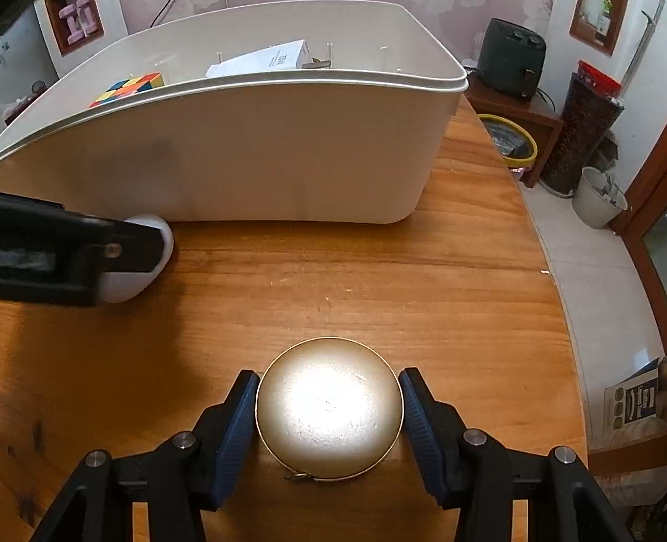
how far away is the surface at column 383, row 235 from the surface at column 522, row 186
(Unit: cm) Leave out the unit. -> 135
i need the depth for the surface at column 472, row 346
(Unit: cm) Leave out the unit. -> 13
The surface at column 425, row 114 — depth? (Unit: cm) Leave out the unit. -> 10
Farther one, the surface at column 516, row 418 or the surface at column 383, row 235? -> surface at column 383, row 235
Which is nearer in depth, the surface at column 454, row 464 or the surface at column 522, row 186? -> surface at column 454, row 464
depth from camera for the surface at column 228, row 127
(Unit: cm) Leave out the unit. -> 11
